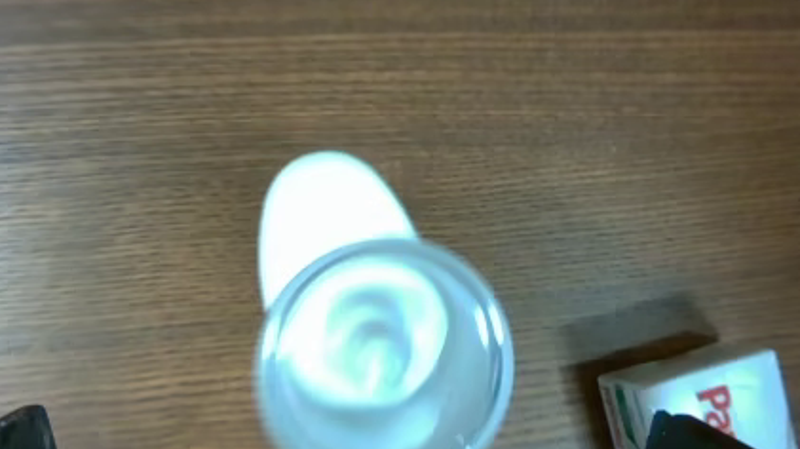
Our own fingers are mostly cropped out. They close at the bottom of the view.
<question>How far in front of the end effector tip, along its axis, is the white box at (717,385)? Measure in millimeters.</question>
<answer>82 mm</answer>
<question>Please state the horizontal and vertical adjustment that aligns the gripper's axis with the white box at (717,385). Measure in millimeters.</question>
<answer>110 mm to the right and 58 mm down</answer>
